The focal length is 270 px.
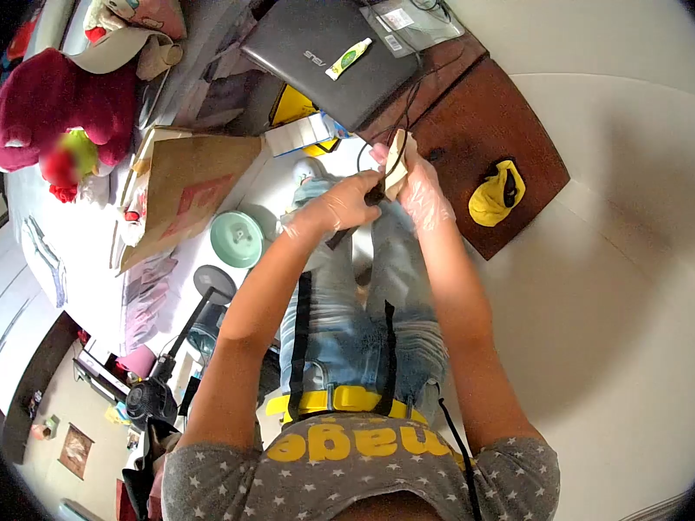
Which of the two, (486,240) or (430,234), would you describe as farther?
(486,240)

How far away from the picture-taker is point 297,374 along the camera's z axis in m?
0.45

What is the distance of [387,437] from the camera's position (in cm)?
22.2

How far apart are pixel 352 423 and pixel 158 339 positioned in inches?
94.31

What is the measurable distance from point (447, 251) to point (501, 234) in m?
0.42

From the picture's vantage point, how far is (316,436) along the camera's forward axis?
0.735ft

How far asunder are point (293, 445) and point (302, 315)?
346mm

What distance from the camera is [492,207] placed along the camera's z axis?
22.90 inches

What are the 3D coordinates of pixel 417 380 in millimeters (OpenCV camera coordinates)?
(125, 219, 435)

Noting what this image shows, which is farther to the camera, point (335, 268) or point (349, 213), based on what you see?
point (335, 268)

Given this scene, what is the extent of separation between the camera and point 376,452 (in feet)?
0.66

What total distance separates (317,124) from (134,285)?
48.95 inches

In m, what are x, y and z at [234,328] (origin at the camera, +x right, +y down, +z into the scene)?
(-0.150, 0.091, 0.322)

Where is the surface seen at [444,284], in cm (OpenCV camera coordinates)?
(14.1, 3.6, 36.9)

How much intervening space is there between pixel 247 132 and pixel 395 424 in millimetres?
1000

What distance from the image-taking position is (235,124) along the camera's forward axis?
0.78 m

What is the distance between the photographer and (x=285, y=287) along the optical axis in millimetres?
340

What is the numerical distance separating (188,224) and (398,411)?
1.05 m

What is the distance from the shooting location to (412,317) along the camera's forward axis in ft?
1.84

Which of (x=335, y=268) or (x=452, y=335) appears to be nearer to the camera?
(x=452, y=335)

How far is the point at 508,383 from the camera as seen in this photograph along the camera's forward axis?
26.9 cm
